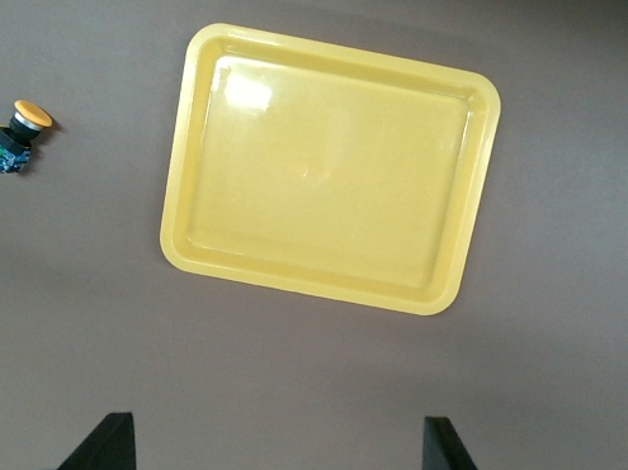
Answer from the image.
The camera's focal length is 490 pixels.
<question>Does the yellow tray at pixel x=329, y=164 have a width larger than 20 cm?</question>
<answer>yep</answer>
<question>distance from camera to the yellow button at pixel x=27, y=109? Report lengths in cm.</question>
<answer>That's 51.8 cm.</answer>
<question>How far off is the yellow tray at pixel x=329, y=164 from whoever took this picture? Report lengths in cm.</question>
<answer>About 55.1 cm.</answer>
